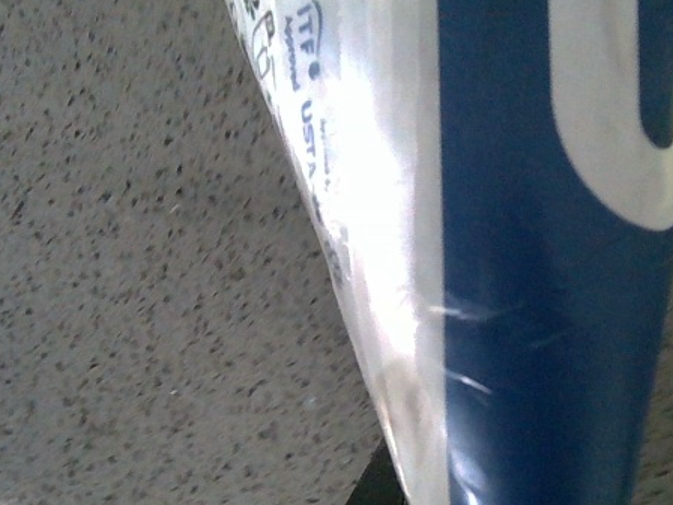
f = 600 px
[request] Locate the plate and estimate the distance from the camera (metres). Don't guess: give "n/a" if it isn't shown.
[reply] n/a
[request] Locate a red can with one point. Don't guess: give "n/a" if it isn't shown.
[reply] n/a
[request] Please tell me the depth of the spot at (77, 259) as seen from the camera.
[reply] 0.188 metres
